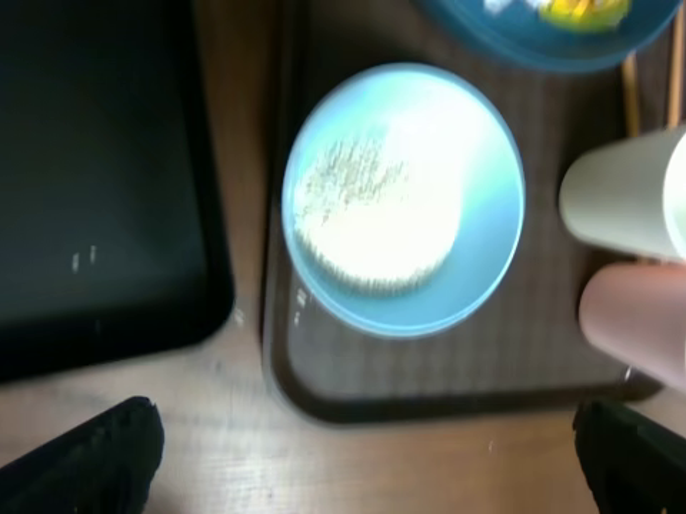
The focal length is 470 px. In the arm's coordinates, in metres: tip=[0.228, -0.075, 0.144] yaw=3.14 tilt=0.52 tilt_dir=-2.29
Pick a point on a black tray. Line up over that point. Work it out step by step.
Black tray: pixel (69, 261)
Spot straight below the gripper: (257, 301)
Error right in the picture ~ -0.085 m
Error up in the picture ~ 0.022 m
Picture right, in the arm's axes = (cos(yaw), sin(yaw)) = (cos(3.14), sin(3.14)) = (-1.000, 0.002)
Picture up, in the arm's axes = (-sin(yaw), cos(yaw)) = (-0.002, -1.000)
Move = error right * picture right + error up * picture up = -0.085 * (-1.000, 0.002) + 0.022 * (-0.002, -1.000) = (0.085, -0.022) m
Goal = tip + move = (0.228, -0.075) + (0.085, -0.022) = (0.313, -0.097) m
Distance to move = sqrt(0.085**2 + (-0.022)**2) = 0.088 m
Lined up already (within 0.02 m)? 0.088 >= 0.02, so no
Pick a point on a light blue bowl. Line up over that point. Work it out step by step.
Light blue bowl: pixel (412, 94)
Spot straight below the gripper: (257, 301)
Error right in the picture ~ 0.068 m
Error up in the picture ~ 0.102 m
Picture right, in the arm's axes = (cos(yaw), sin(yaw)) = (cos(3.14), sin(3.14)) = (-1.000, 0.002)
Picture up, in the arm's axes = (-sin(yaw), cos(yaw)) = (-0.002, -1.000)
Move = error right * picture right + error up * picture up = 0.068 * (-1.000, 0.002) + 0.102 * (-0.002, -1.000) = (-0.068, -0.102) m
Goal = tip + move = (0.228, -0.075) + (-0.068, -0.102) = (0.160, -0.177) m
Distance to move = sqrt((-0.068)**2 + (-0.102)**2) = 0.123 m
Lined up already (within 0.02 m)? 0.123 >= 0.02, so no
